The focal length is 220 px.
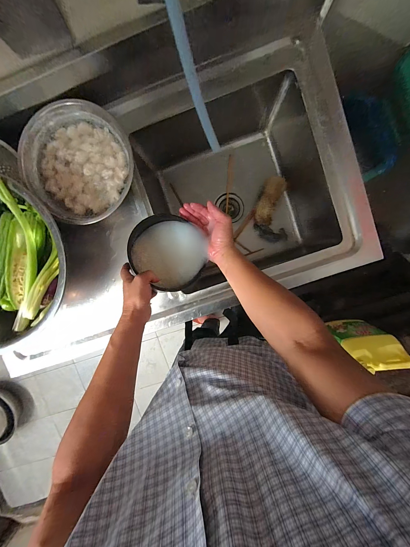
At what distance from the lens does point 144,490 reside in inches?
9.54

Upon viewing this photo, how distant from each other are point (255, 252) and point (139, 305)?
58.6cm

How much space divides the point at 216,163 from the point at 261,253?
0.403m

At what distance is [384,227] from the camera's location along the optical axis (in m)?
1.220

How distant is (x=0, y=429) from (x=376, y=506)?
2.288 metres

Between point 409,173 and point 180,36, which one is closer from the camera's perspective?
point 180,36

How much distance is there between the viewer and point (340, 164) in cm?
55.1

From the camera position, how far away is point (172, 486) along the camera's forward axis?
235 millimetres

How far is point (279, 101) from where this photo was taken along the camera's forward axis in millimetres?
649

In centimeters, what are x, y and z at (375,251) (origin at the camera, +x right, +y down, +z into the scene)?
(44.9, -5.9, 57.0)

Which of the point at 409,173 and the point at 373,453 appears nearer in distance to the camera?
the point at 373,453

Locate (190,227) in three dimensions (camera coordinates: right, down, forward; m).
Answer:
(-0.033, -0.106, 0.503)

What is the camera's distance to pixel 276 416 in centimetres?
24.1

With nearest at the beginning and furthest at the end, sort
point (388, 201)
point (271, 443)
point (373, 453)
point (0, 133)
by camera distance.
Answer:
point (373, 453), point (271, 443), point (0, 133), point (388, 201)

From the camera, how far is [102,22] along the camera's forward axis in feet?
1.422

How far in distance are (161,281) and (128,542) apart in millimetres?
379

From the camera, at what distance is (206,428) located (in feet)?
0.943

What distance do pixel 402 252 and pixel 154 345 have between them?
60.76 inches

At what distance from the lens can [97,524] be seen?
229mm

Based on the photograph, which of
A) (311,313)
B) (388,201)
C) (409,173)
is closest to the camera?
(311,313)

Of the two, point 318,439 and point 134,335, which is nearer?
point 318,439

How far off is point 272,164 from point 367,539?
0.940 m

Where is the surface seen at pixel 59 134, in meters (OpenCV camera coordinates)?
(-0.364, -0.347, 0.541)
